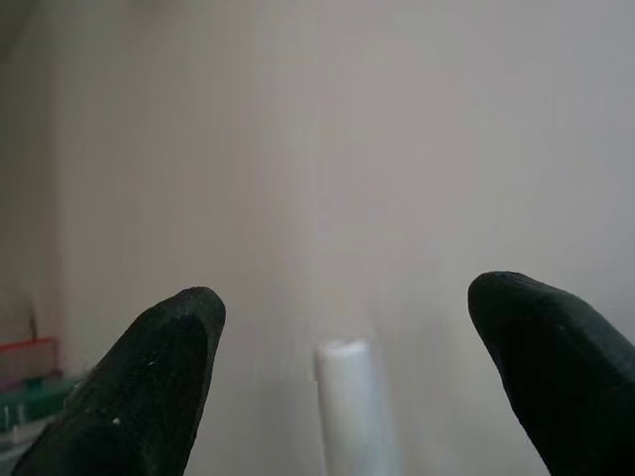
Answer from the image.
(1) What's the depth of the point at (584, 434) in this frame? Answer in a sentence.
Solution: It's 2.4 inches away.
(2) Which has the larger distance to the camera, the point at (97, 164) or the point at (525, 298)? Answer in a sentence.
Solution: It would be the point at (97, 164).
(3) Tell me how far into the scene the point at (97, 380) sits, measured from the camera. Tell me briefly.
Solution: Somewhere near 2.4 inches.
